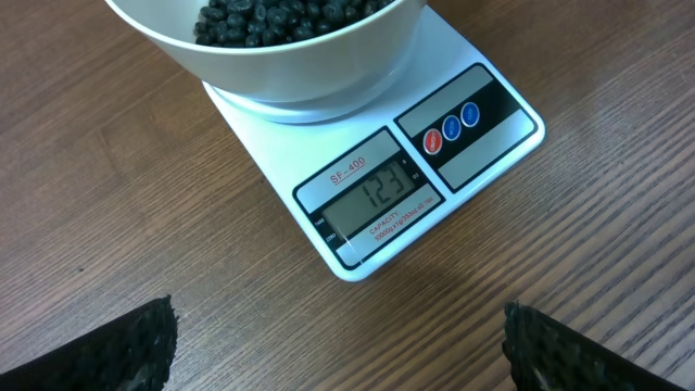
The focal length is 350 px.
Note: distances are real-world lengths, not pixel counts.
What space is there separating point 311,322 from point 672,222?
8.49 inches

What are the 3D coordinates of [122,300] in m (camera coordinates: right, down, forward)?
(-0.135, 0.062, 0.208)

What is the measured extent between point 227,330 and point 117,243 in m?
0.092

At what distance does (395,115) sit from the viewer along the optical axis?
20.8 centimetres

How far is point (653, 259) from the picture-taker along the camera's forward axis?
19.6cm

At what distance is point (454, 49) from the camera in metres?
0.219

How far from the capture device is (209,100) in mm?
248

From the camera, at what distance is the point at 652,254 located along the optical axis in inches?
7.75

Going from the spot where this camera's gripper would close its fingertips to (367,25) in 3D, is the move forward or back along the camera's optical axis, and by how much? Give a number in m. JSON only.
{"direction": "forward", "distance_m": 0.036}

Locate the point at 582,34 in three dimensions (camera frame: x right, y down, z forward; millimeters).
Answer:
(163, -114, 244)

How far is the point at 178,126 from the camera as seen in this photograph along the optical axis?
0.243m

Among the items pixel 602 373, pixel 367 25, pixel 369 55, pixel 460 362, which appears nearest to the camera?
pixel 602 373

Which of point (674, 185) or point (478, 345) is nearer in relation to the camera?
point (478, 345)

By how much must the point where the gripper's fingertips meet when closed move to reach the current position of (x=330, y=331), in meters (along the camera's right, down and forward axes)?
(-0.009, 0.041, 0.100)

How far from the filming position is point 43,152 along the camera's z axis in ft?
0.799

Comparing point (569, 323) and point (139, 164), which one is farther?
point (139, 164)

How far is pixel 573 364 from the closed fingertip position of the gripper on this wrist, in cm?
5.3

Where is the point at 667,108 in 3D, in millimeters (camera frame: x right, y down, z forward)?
(204, -57, 223)

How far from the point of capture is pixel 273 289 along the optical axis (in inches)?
8.03

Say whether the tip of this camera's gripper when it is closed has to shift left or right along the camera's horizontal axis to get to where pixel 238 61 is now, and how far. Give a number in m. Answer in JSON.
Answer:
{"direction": "left", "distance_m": 0.041}

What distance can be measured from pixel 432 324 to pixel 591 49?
0.215m

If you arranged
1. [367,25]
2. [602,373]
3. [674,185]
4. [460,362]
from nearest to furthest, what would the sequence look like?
[602,373] → [367,25] → [460,362] → [674,185]

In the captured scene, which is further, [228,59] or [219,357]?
[219,357]

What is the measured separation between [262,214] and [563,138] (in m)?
0.195

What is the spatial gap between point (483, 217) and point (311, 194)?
10.3 cm

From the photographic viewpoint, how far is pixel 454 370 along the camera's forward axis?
0.185 metres

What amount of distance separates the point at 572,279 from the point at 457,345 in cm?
7.5
